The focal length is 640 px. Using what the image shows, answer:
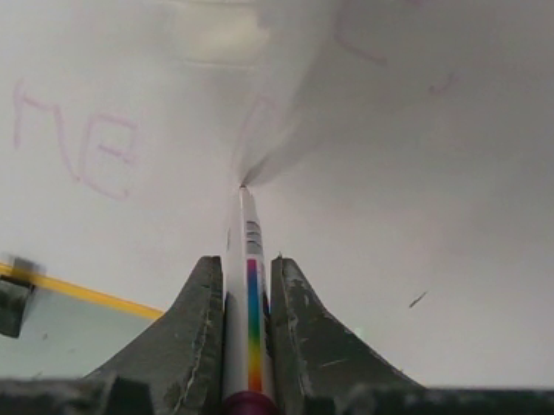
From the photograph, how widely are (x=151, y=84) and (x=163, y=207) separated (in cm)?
5.1

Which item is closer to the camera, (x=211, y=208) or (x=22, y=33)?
(x=22, y=33)

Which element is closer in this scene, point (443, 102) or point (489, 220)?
point (443, 102)

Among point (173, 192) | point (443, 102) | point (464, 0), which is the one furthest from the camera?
point (173, 192)

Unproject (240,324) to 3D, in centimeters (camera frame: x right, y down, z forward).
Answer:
(-0.7, 2.0, 11.2)

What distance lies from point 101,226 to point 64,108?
0.173 ft

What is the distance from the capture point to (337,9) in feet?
0.62

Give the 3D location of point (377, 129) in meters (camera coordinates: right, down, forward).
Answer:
(0.033, -0.026, 0.213)

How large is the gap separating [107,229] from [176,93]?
6.9 centimetres

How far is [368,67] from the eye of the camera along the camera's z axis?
199 millimetres

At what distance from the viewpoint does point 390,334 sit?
275 mm

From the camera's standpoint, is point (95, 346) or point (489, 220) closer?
point (489, 220)

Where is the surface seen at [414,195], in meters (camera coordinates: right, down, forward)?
(0.049, -0.004, 0.229)

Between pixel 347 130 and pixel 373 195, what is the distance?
0.095 feet

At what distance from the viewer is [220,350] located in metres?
0.10

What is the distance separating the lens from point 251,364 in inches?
3.93

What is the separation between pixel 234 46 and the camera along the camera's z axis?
19.7 centimetres

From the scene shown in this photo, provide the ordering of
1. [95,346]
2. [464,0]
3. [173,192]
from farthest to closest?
[95,346] → [173,192] → [464,0]

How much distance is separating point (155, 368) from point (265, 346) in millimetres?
28

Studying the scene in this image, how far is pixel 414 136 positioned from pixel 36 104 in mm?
128

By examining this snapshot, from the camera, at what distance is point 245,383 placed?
9.5 centimetres

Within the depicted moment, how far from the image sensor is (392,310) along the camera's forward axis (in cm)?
26.7

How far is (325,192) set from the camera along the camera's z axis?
230 mm
